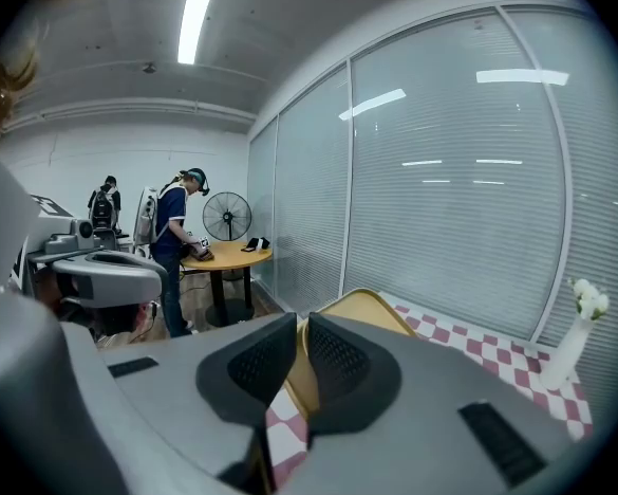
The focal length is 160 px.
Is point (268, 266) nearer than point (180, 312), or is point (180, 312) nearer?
point (180, 312)

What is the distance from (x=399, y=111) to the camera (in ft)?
1.98

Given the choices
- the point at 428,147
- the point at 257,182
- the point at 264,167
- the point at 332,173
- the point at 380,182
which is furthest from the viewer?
the point at 257,182

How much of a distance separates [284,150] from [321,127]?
58.6 centimetres

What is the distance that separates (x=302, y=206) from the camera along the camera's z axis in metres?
1.36

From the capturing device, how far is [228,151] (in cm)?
237.5

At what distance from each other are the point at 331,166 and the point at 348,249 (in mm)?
591

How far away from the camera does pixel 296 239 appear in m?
1.49

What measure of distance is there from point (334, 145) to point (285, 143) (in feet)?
2.48

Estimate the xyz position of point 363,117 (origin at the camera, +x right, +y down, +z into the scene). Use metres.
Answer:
(0.342, -0.786, 0.772)

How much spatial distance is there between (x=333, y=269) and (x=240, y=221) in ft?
6.37

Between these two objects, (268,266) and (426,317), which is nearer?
(426,317)

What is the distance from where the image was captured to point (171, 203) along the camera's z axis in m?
0.95

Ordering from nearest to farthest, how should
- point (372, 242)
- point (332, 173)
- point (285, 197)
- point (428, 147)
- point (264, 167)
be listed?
point (428, 147)
point (372, 242)
point (332, 173)
point (285, 197)
point (264, 167)

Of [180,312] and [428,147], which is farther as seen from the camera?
[180,312]

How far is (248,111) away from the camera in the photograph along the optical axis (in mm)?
2254

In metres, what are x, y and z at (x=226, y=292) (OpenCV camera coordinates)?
(-1.161, 0.649, 2.080)

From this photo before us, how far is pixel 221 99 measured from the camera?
6.163 feet

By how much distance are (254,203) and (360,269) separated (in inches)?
78.09

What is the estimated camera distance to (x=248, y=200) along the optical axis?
8.266 feet

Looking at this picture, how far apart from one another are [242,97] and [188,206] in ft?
7.01

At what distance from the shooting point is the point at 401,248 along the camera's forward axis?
743mm

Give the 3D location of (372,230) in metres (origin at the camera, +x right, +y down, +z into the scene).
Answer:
(0.360, -0.096, 0.867)
